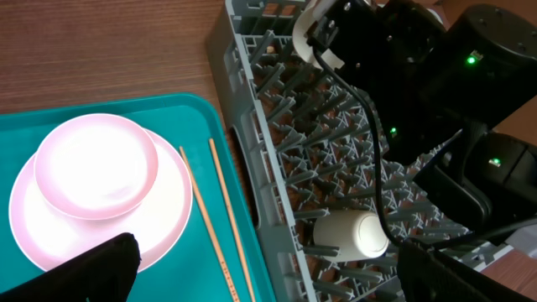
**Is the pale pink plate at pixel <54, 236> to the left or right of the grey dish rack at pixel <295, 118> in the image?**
left

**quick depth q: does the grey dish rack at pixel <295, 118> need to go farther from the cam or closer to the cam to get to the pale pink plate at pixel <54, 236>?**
closer

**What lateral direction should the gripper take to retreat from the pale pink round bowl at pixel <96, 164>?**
right

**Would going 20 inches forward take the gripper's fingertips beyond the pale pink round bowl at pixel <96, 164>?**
yes

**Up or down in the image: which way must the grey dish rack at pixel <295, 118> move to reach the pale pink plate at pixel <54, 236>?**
down

